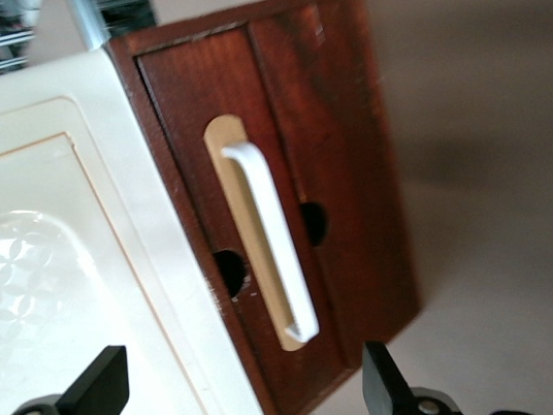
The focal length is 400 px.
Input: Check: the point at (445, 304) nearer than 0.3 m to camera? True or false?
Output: false
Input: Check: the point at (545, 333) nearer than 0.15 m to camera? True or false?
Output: false
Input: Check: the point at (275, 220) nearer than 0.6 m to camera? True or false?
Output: true
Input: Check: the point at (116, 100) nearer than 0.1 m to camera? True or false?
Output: false
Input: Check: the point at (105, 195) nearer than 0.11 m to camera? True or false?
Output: false
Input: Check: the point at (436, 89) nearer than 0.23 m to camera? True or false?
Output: false
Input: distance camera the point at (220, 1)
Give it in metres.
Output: 0.494 m
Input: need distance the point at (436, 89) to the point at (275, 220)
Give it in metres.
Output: 0.165 m
